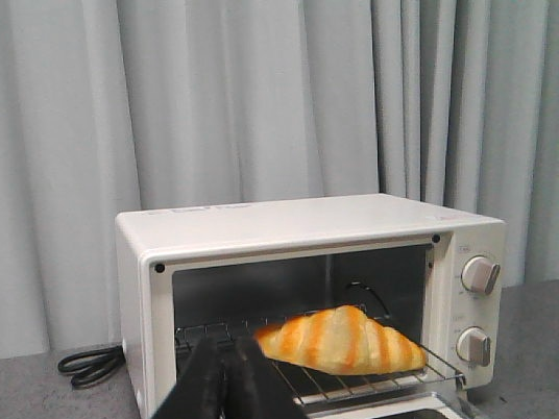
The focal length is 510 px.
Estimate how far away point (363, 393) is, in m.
0.487
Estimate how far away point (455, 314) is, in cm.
50.3
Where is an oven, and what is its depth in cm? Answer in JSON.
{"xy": [302, 271], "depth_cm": 66.0}
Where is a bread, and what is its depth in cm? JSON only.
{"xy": [337, 341], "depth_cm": 45.2}
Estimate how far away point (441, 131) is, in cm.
83.9
